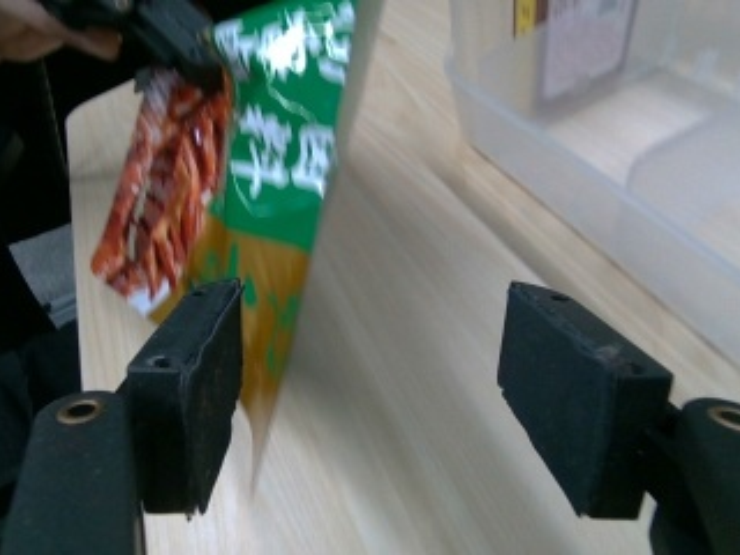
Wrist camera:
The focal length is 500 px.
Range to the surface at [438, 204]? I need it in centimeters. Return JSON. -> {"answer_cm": 29}
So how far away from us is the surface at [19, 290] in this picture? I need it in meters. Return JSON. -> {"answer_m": 0.46}
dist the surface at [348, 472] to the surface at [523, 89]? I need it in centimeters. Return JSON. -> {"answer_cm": 22}
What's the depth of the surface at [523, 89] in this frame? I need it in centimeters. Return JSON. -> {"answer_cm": 28}
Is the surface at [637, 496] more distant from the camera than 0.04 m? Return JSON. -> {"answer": true}
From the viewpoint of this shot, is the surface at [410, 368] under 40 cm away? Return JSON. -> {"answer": true}
